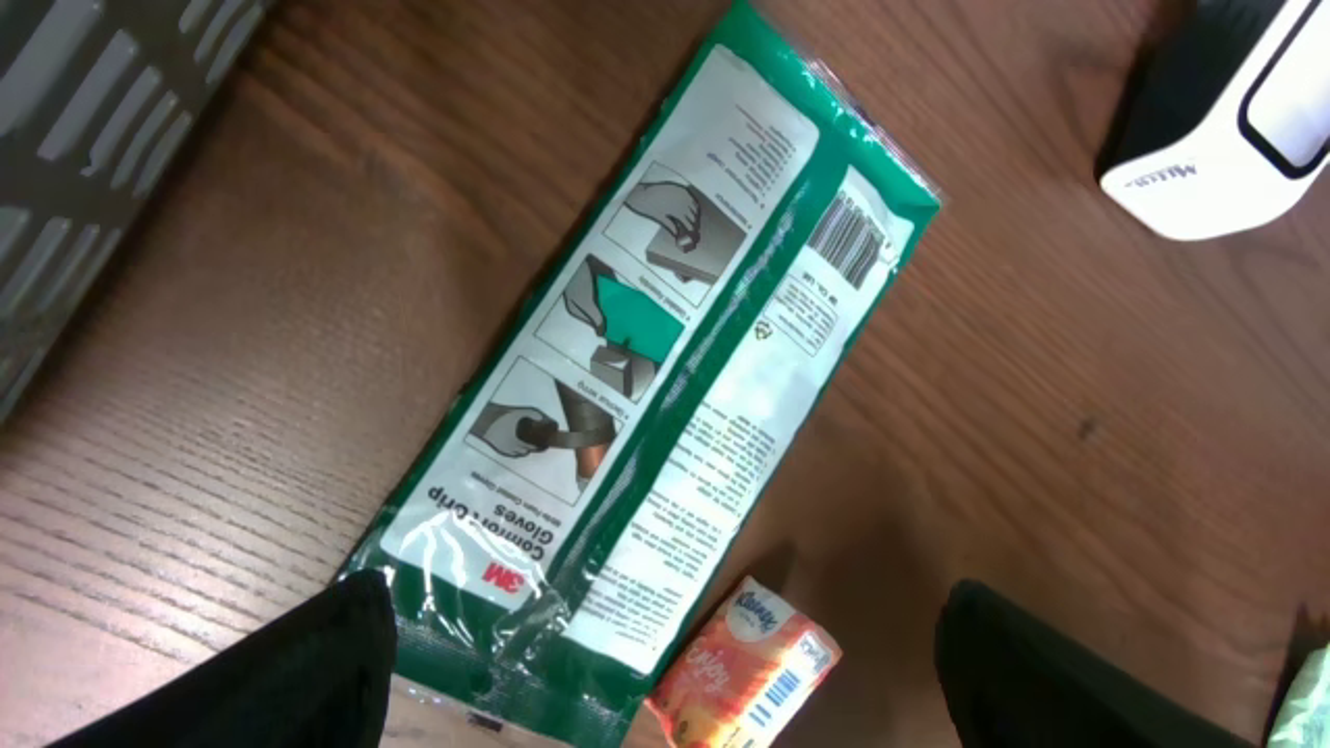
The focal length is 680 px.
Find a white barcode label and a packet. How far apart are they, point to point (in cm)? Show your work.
White barcode label: at (846, 239), depth ≈ 30.7 cm
Packet: at (570, 505), depth ≈ 26.7 cm
Gap in the image plane ≈ 16.5 cm
Depth gap = 30.7 − 26.7 = 4.0 cm
Distance = √(gap in the image plane² + depth gap²) = √(16.5² + 4.0²) = 17.0 cm
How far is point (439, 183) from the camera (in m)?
0.253
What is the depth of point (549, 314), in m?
0.259
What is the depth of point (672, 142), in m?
0.272
